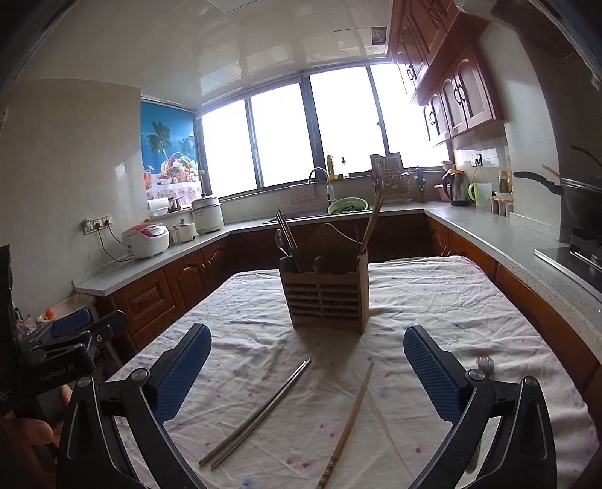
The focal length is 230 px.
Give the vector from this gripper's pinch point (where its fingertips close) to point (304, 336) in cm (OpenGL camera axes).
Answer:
(-0.4, -10.6, -27.9)

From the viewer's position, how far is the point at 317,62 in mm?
1679

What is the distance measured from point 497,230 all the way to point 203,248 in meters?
1.619

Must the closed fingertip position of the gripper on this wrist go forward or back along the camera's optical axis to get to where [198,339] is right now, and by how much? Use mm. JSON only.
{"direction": "back", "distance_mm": 37}

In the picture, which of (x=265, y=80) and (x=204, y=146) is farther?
(x=204, y=146)

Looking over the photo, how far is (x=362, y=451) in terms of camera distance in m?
0.174

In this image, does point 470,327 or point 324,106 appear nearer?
point 470,327

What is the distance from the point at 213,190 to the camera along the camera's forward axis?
2507 mm

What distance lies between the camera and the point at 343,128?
6.488ft

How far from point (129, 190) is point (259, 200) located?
125.5 centimetres

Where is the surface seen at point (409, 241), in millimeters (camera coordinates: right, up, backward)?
(676, 111, -1412)

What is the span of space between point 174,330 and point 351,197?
1623mm

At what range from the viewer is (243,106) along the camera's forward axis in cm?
211.0

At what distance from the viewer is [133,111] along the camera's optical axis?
1.232m

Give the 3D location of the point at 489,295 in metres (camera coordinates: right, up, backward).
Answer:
(0.399, -0.080, -0.382)

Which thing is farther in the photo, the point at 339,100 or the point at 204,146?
the point at 204,146

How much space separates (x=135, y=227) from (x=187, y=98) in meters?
1.711

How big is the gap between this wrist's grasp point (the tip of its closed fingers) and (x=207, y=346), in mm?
57

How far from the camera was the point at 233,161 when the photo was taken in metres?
2.345

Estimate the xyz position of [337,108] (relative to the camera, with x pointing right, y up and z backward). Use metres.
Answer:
(0.313, 1.469, -1.926)

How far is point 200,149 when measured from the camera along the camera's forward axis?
2309mm

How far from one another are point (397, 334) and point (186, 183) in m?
2.473

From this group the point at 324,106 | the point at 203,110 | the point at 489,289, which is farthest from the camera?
the point at 203,110

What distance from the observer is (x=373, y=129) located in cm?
190.8

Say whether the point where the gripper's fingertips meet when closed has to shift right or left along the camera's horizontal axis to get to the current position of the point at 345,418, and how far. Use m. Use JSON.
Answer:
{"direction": "right", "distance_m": 0.046}

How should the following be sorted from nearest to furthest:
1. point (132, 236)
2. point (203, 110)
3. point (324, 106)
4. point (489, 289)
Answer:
point (489, 289) < point (132, 236) < point (324, 106) < point (203, 110)

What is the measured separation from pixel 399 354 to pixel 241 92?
275.8 centimetres
